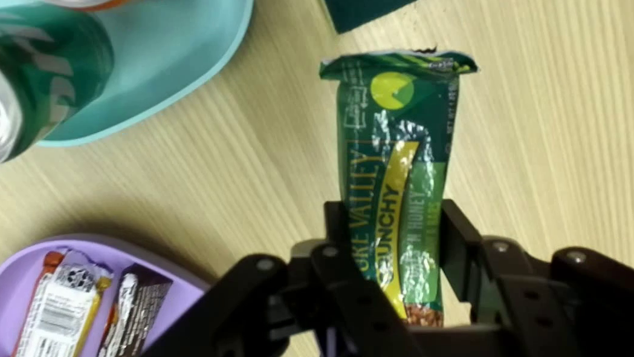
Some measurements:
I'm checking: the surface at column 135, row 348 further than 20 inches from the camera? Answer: No
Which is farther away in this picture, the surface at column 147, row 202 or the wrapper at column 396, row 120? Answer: The surface at column 147, row 202
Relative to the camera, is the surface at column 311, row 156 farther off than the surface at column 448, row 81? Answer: Yes
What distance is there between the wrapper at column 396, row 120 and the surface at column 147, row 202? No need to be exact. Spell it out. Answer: Eight inches
